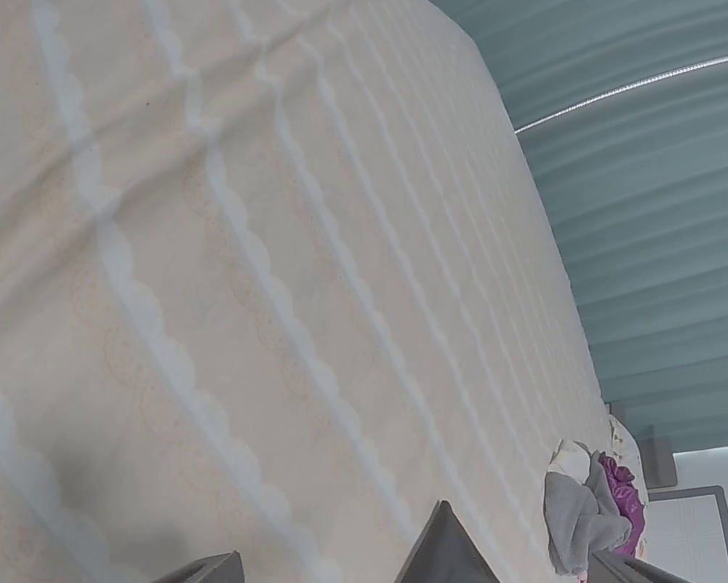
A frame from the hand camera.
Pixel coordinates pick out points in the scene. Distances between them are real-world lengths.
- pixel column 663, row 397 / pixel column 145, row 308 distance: 1.980 m
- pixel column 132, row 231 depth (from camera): 0.169 m
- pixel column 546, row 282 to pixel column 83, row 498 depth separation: 0.751 m
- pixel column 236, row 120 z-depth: 0.241 m
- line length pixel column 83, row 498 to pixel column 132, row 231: 0.117 m
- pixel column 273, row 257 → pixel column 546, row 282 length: 0.801 m
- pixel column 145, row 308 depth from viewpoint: 0.163 m
